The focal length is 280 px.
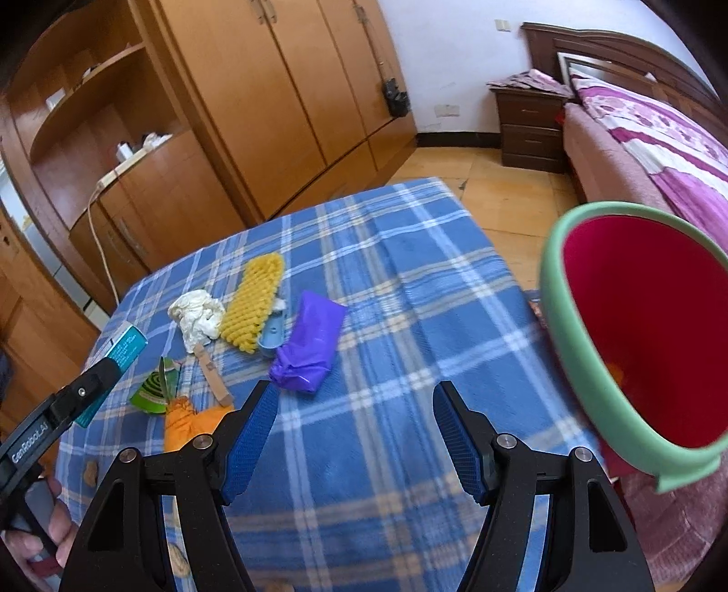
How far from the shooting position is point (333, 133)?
102.1cm

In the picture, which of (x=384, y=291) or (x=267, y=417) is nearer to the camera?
(x=267, y=417)

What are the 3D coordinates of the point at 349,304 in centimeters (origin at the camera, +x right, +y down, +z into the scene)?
(-0.6, -0.5, 21.9)

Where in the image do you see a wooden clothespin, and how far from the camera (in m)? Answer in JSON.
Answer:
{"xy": [212, 374], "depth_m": 0.198}

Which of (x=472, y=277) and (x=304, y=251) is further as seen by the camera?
(x=304, y=251)

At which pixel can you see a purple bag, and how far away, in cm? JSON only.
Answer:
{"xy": [310, 351], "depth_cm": 17.3}

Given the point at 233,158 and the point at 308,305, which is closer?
the point at 308,305

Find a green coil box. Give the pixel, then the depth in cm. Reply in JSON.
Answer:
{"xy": [155, 392], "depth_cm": 20.4}

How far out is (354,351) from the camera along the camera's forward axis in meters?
0.189

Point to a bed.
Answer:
[646, 137]

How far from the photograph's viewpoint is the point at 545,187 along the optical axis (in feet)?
3.816

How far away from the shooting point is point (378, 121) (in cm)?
129.3

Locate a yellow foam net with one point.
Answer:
[255,305]

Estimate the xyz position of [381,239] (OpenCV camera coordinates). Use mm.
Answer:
(23, -69, 261)

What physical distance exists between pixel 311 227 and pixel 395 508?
29.2 cm

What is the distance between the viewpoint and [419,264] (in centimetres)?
22.5

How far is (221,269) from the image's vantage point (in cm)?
32.0

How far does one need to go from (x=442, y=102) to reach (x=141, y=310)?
2090 mm

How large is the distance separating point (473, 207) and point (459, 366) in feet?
4.152

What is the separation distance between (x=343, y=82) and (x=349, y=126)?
23.6 centimetres

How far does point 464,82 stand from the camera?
1.307 meters

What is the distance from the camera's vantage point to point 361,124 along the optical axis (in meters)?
1.169

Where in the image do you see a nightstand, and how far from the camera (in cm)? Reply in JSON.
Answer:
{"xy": [533, 132], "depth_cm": 112.4}
